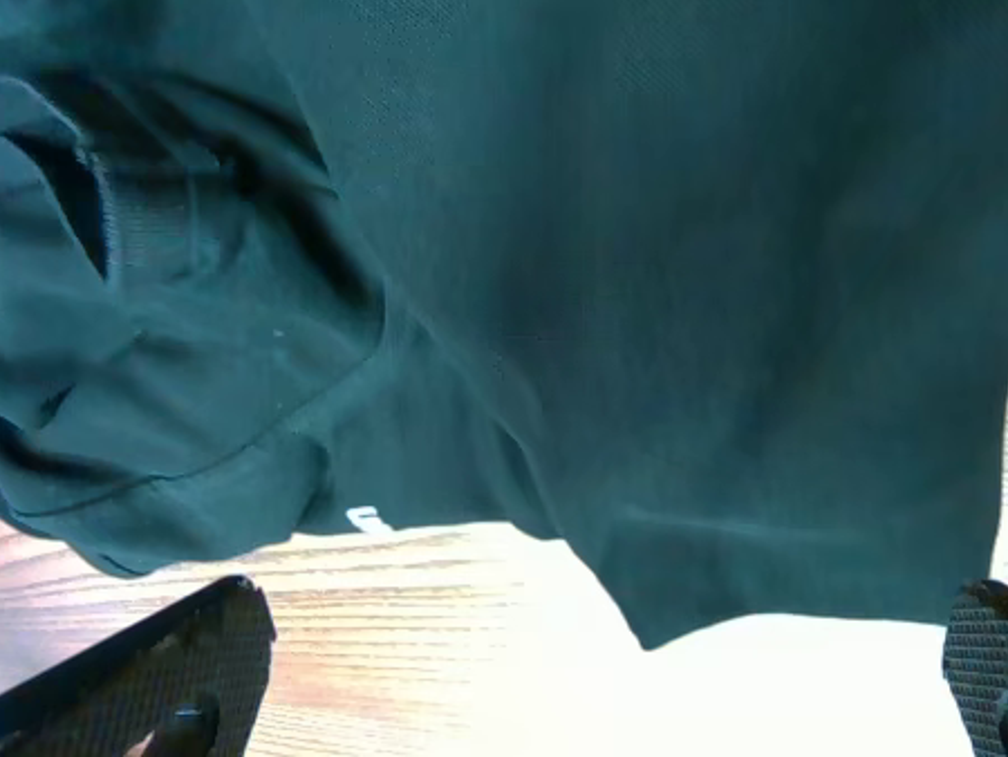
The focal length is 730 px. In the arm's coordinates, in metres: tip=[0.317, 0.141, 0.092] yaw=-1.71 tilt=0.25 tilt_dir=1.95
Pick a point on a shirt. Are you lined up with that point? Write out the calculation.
Shirt: pixel (637, 243)
Going straight down, the gripper lands at: (689, 314)
Offset right in the image ≈ -0.013 m
Offset up in the image ≈ 0.015 m
Image right, in the arm's axes = (cos(yaw), sin(yaw)) = (cos(-1.71), sin(-1.71)) = (-0.139, -0.990)
Image up, in the arm's axes = (-sin(yaw), cos(yaw)) = (0.990, -0.139)
Move = offset right * image right + offset up * image up = -0.013 * (-0.139, -0.990) + 0.015 * (0.990, -0.139) = (0.017, 0.011) m
Target = tip + move = (0.317, 0.141) + (0.017, 0.011) = (0.334, 0.152) m
Length of the move = sqrt(0.017^2 + 0.011^2) = 0.02025 m
Lined up (within 0.02 m)? 0.02025 >= 0.02, so no
